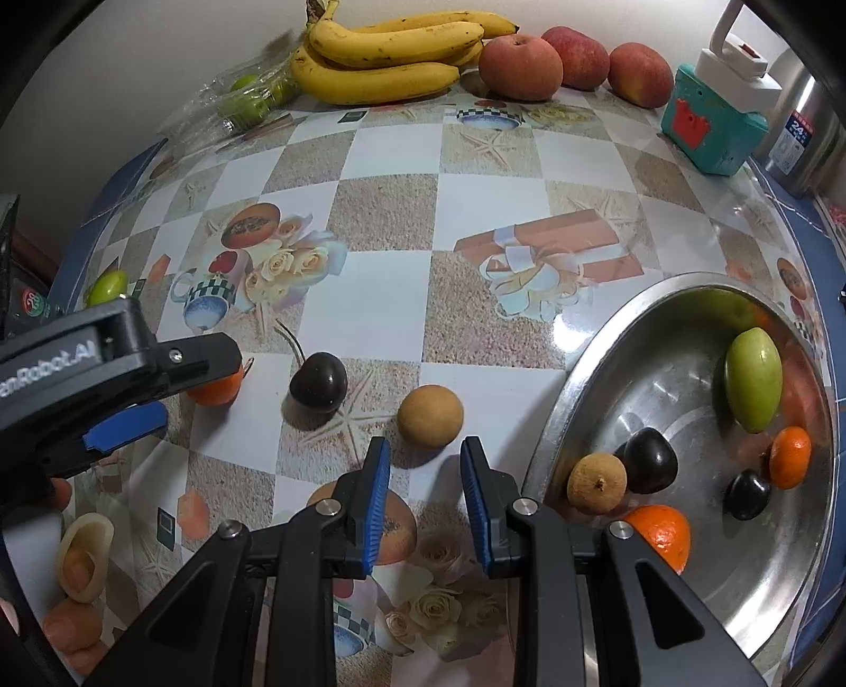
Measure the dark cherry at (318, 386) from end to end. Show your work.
Physical size: about 2.5 cm
Edges: (305, 406), (338, 359)
Size in pixels = sqrt((338 - 305)^2 + (406 - 359)^2) = 57 px
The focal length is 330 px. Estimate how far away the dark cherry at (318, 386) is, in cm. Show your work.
Depth = focal length * physical size / size in pixels = 330 * 2.5 / 57 = 14.5 cm
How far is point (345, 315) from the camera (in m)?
0.161
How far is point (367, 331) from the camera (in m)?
0.157
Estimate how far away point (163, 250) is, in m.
0.208
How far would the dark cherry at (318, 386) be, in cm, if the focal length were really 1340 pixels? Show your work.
Depth = focal length * physical size / size in pixels = 1340 * 2.5 / 57 = 58.8 cm
